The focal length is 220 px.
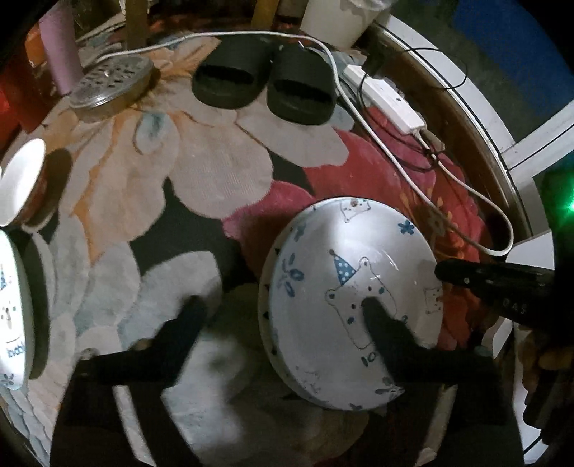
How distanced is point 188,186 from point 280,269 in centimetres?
12.4

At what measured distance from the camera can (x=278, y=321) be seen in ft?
0.457

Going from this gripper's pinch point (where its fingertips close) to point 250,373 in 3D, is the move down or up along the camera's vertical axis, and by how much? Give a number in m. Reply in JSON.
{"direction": "down", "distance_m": 0.079}

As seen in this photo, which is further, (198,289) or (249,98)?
(249,98)

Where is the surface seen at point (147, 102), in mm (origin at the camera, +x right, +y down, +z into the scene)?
(-185, -182, 209)

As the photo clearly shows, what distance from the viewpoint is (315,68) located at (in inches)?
9.69

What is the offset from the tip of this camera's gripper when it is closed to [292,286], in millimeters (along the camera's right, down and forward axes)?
(5, 0, 29)

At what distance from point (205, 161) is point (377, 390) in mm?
267

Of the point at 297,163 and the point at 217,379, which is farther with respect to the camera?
the point at 297,163

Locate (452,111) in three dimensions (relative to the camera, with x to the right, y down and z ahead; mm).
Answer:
(393, -302, 342)

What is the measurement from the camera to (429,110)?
0.396 meters

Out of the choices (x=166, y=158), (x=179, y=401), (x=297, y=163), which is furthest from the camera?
(x=297, y=163)

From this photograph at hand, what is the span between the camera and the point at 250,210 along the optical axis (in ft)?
0.675

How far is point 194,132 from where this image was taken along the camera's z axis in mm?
214

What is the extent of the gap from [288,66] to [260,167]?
0.162m

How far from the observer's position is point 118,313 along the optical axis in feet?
0.468

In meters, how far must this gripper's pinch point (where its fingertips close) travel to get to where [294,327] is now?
0.036

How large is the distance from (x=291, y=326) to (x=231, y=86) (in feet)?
0.963

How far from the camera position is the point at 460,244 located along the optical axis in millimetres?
294

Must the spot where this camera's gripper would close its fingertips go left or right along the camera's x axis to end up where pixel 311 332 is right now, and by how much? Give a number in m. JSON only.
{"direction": "right", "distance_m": 0.020}

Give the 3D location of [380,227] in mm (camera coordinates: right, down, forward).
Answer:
(88, -11, 193)

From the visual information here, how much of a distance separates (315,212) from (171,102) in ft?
0.787

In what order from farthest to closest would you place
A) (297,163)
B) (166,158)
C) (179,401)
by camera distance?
(297,163) > (166,158) > (179,401)

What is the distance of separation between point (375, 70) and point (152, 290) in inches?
19.48

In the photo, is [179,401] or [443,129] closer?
[179,401]

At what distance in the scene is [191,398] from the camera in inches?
5.47

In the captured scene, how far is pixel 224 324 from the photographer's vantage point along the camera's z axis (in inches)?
6.65
